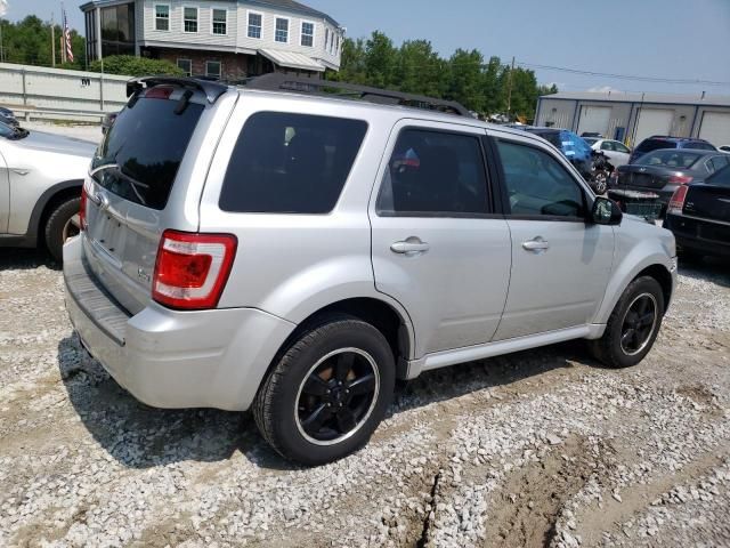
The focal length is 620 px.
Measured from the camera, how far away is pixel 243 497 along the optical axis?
2.96 metres

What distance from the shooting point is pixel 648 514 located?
310 cm

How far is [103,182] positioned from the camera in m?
3.35

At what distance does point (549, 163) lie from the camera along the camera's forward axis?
416 centimetres

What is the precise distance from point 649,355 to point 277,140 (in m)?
4.01

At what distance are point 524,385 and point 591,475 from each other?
1136mm

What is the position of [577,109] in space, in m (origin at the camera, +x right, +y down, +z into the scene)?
(18.17, -14.08, 52.78)

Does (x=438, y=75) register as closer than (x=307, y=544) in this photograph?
No

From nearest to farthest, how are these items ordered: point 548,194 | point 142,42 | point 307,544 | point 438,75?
point 307,544 < point 548,194 < point 142,42 < point 438,75

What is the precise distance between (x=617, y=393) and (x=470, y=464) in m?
1.67

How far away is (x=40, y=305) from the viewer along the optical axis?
5.15 metres

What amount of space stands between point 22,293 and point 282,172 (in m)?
3.69

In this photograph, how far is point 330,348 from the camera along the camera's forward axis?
9.95ft

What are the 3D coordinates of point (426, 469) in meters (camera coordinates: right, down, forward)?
(0.33, 1.05, 3.32)

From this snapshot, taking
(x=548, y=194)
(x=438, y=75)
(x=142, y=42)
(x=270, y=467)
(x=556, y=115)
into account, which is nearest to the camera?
(x=270, y=467)

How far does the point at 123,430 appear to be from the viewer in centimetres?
340

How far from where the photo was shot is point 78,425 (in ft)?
11.3

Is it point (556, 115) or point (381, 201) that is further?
point (556, 115)

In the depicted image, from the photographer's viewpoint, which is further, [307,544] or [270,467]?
[270,467]

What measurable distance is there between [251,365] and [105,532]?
0.93 metres

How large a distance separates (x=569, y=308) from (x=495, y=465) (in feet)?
4.47

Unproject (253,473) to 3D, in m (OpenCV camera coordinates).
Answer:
(-0.57, 1.01, 3.15)

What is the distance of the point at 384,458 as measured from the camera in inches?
133
